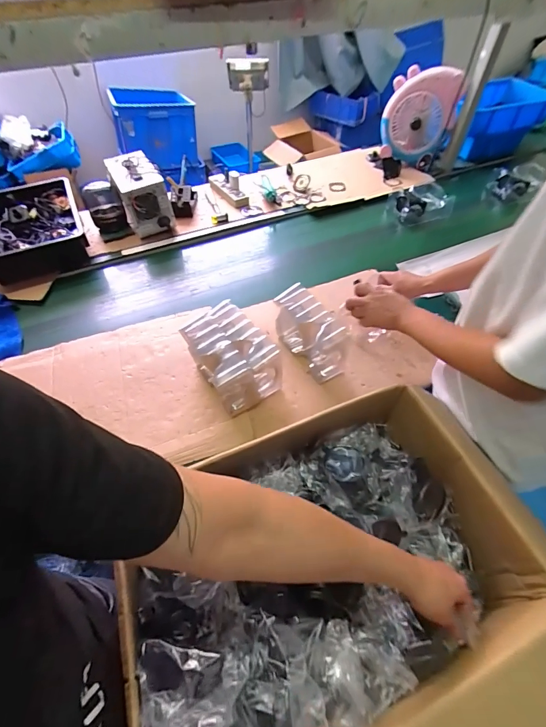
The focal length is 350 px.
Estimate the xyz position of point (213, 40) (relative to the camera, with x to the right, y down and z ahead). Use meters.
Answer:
(-0.070, -0.371, 0.393)

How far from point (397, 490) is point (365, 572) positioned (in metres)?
0.212

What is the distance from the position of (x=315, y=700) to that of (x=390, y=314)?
0.547 m

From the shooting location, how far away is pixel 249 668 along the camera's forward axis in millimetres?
385

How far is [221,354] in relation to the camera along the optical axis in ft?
2.050

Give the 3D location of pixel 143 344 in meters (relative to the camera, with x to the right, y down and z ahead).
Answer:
(-0.295, -0.045, 0.777)

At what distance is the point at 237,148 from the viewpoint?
2058 millimetres

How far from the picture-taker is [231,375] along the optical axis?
0.606m

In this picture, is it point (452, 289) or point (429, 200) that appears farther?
point (429, 200)

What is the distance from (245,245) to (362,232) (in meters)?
0.357

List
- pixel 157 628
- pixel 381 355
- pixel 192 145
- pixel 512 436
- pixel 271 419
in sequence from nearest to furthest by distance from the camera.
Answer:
pixel 157 628 → pixel 512 436 → pixel 271 419 → pixel 381 355 → pixel 192 145

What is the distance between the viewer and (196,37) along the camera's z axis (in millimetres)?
410

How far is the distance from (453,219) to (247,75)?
114.5 cm

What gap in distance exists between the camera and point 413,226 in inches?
40.90

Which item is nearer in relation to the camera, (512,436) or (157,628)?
(157,628)

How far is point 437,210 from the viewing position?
3.467 ft

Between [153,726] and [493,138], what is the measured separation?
1.576m

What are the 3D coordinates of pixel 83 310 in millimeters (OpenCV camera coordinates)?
(-490, -138, 876)

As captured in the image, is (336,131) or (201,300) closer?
(201,300)

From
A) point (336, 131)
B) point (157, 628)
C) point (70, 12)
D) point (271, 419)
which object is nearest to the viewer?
point (70, 12)

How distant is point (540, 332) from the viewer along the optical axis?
0.356 meters

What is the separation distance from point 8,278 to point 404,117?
1.229 metres

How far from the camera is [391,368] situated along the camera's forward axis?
0.765 meters
